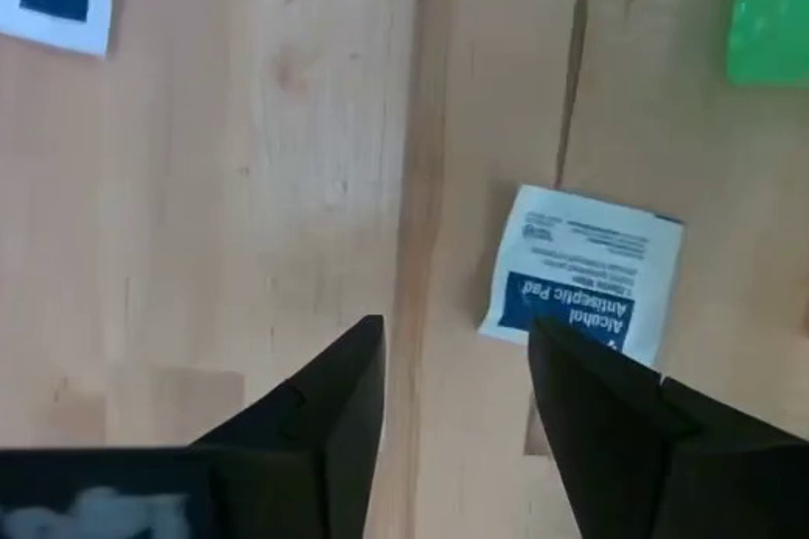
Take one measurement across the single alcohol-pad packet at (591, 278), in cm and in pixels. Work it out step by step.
Physical size ≈ 5.2 cm
Edge pixels: (496, 256), (669, 297)
Apparent size = √((669 - 496)² + (297 - 256)²) = 178 px
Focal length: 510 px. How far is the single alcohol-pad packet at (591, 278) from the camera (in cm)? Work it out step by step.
Depth = focal length × physical size / apparent size = 510 × 5.2 / 178 = 14.9 cm
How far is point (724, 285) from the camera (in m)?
0.150
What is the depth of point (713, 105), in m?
0.141
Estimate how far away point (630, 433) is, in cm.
7.2
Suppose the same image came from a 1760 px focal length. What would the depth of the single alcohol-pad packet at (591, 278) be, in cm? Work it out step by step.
Depth = focal length × physical size / apparent size = 1760 × 5.2 / 178 = 51.4 cm
